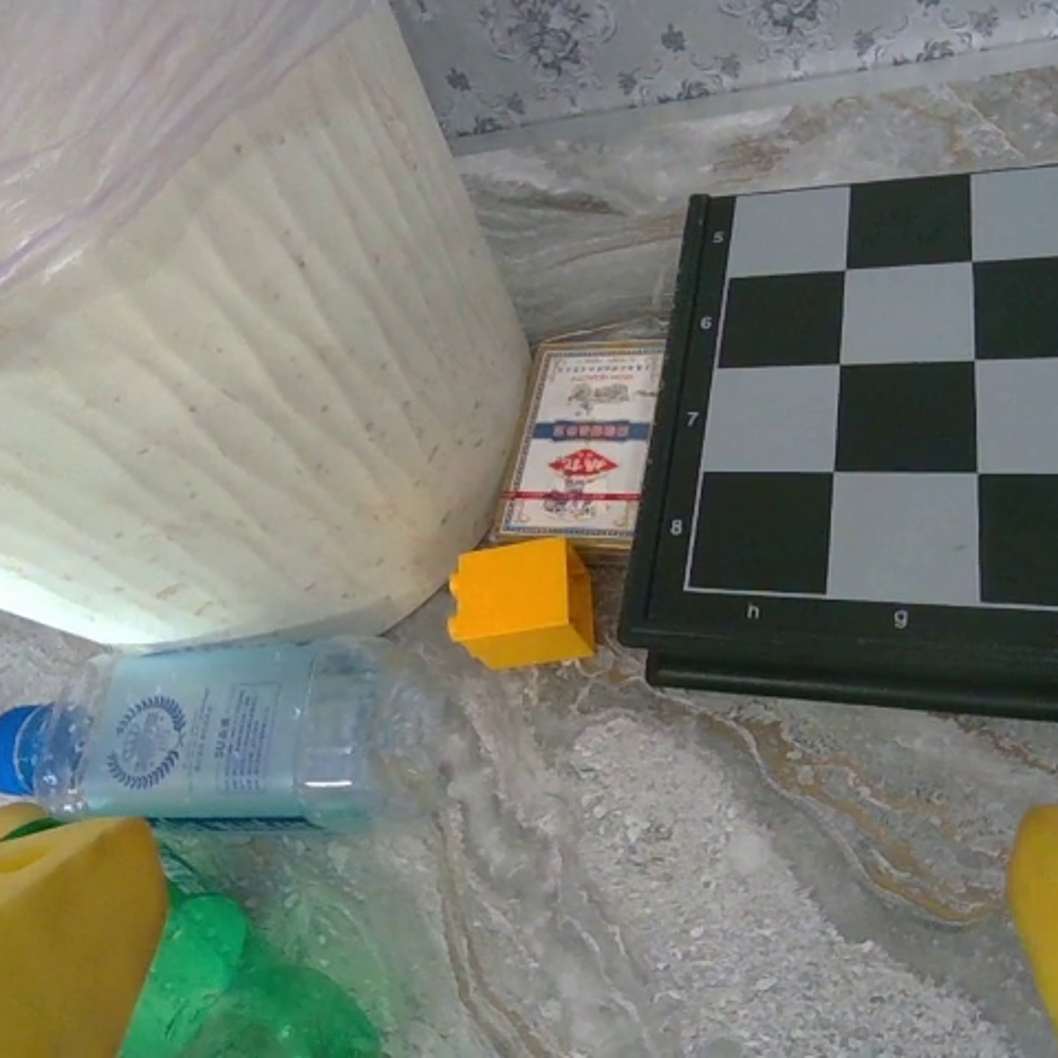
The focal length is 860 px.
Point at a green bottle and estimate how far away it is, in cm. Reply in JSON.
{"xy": [223, 992], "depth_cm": 23.2}
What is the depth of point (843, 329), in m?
0.28
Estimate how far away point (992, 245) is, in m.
0.28
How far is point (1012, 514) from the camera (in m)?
0.23
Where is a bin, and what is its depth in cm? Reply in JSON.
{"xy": [203, 395], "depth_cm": 20.4}
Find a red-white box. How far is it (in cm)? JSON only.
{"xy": [589, 437], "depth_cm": 31.7}
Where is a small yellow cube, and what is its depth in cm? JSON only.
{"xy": [523, 600], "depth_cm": 27.9}
